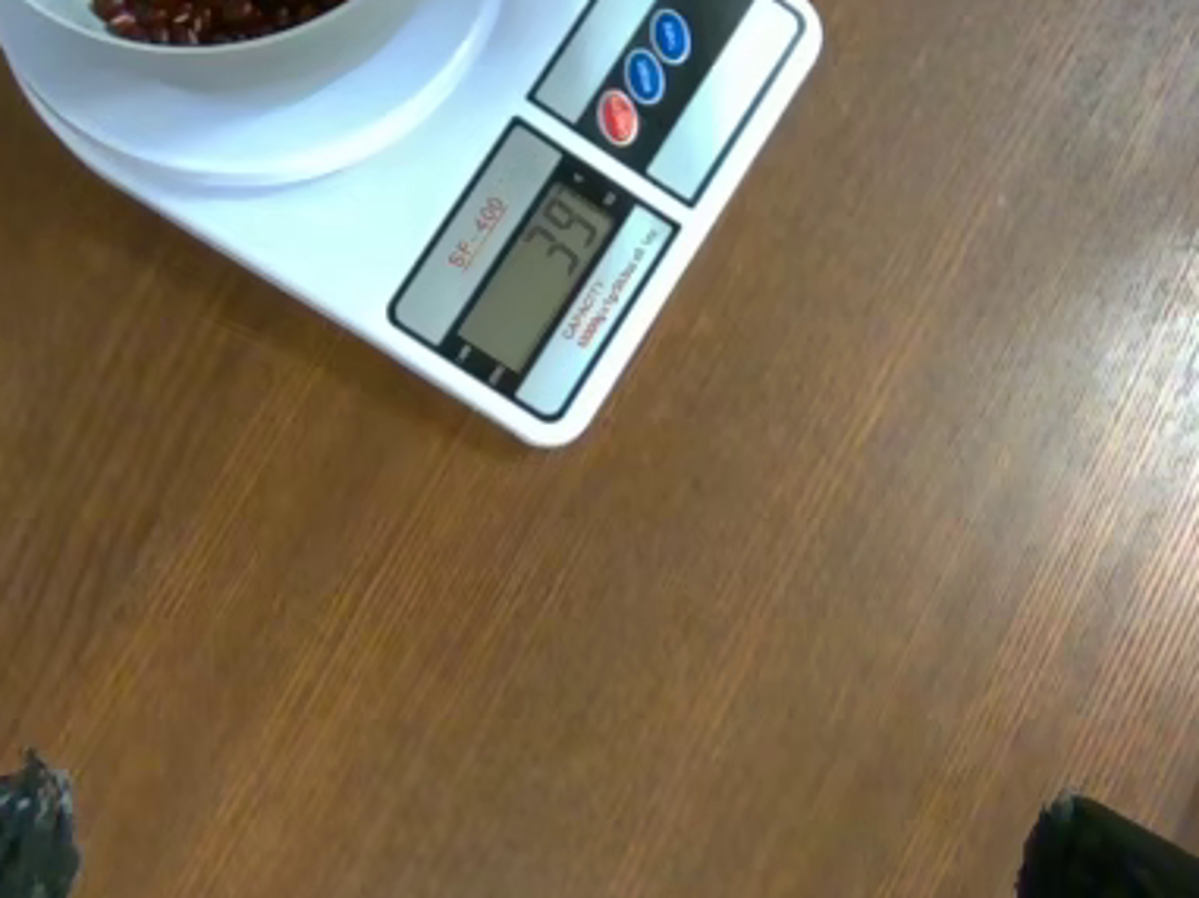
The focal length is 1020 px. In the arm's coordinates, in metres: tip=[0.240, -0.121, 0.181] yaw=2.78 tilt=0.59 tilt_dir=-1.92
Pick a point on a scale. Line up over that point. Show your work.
Scale: pixel (475, 186)
Going straight down, the gripper lands at: (565, 695)
Offset right in the picture ≈ -0.025 m
Offset up in the picture ≈ 0.138 m
Picture right, in the arm's axes = (cos(yaw), sin(yaw)) = (cos(2.78), sin(2.78)) = (-0.935, 0.354)
Picture up, in the arm's axes = (-sin(yaw), cos(yaw)) = (-0.354, -0.935)
Move = offset right × picture right + offset up × picture up = -0.025 × (-0.935, 0.354) + 0.138 × (-0.354, -0.935) = (-0.025, -0.138) m
New position = tip + move = (0.240, -0.121) + (-0.025, -0.138) = (0.215, -0.259) m
Length of the move = √((-0.025)² + (-0.138)²) = 0.140 m
Lined up already (within 0.02 m)? 0.140 ≥ 0.02, so no
